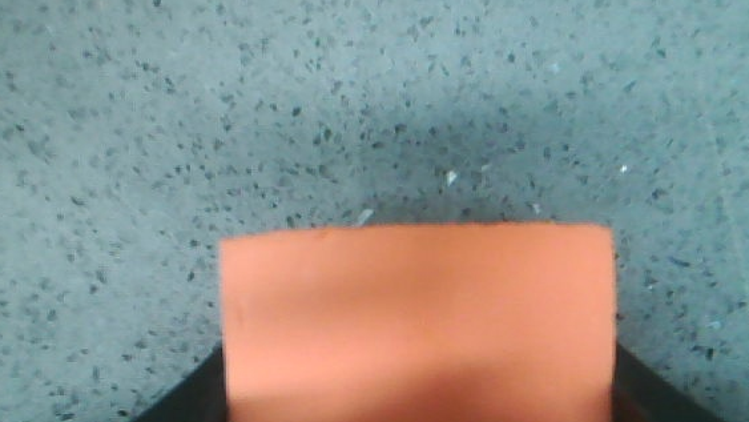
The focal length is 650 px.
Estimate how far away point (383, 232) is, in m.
0.091
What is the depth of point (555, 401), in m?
0.092
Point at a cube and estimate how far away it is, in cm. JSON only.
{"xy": [418, 332], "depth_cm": 9.0}
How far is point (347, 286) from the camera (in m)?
0.090
